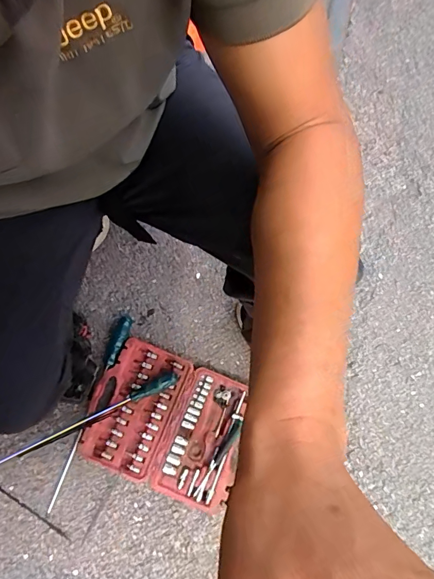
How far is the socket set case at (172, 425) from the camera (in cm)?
83.6
